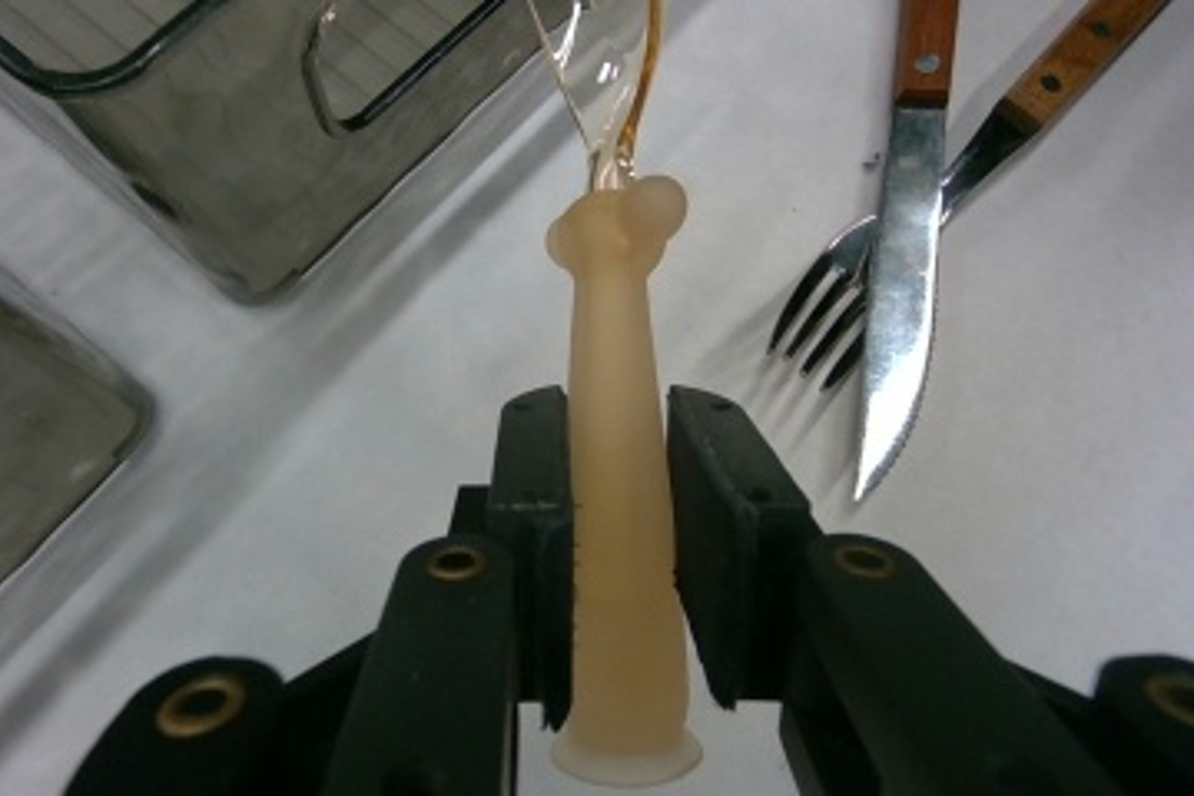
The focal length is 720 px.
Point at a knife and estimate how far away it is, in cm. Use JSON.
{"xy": [910, 200], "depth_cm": 18.2}
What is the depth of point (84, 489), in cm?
14.9
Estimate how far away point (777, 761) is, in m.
0.149
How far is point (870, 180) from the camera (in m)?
0.190
